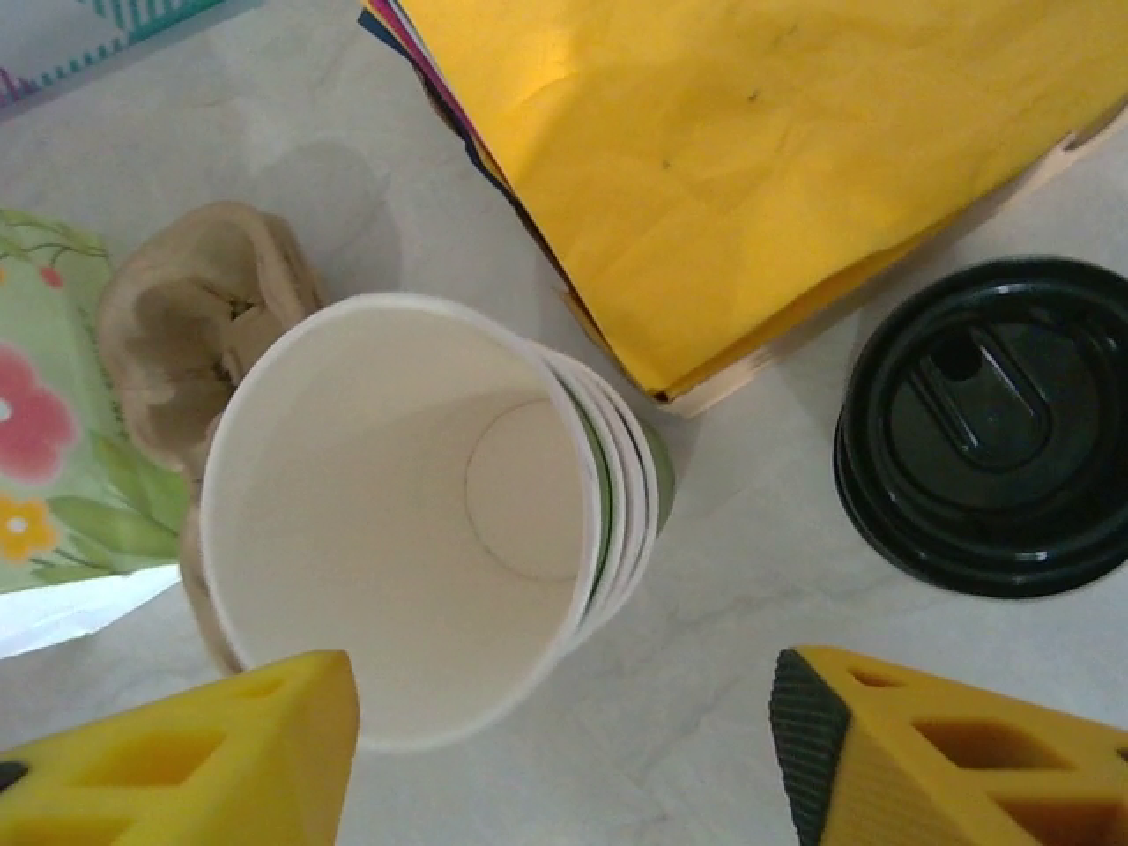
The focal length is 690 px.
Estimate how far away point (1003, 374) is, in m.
0.21
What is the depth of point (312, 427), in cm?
17.0
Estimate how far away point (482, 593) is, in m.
0.21
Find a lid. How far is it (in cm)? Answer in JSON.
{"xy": [980, 445], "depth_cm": 21.2}
